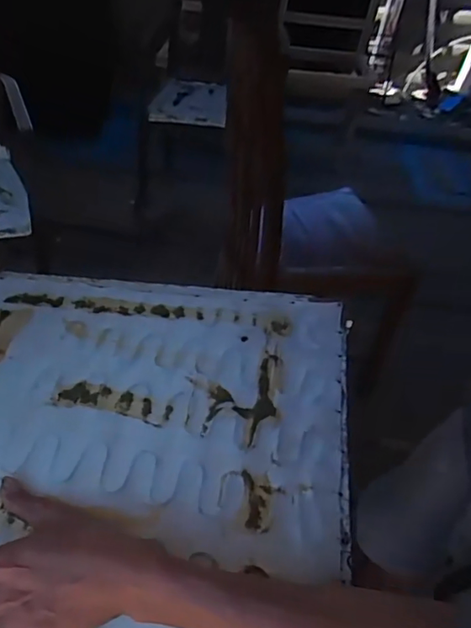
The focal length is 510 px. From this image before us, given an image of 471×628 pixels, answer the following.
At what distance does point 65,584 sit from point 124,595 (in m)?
0.042

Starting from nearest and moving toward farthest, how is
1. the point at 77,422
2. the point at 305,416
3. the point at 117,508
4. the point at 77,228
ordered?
the point at 117,508
the point at 77,422
the point at 305,416
the point at 77,228

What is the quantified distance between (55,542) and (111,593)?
54 mm

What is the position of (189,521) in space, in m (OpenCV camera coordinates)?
(-0.037, 0.169, 0.391)

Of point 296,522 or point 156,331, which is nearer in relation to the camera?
point 296,522

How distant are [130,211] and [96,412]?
2.162 m

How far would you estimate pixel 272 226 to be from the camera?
5.620 feet

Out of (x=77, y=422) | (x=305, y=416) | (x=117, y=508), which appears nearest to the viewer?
(x=117, y=508)

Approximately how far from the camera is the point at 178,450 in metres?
0.435

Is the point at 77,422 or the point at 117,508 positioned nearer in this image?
the point at 117,508

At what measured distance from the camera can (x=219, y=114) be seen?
2.294 meters

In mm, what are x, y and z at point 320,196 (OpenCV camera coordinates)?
(244, -337, 1711)

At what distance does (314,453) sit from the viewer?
474 mm

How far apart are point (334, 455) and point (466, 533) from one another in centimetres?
25.0

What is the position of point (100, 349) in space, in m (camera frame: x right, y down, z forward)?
(-0.141, 0.039, 0.515)

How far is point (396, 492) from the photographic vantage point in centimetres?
87.1

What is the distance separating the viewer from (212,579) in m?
0.318

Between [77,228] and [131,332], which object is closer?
[131,332]

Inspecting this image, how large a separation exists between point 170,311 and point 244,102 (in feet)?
3.041

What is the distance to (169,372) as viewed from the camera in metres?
0.503

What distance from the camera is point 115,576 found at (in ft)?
1.024

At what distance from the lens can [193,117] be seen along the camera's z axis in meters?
2.260

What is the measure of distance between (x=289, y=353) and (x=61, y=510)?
0.299m
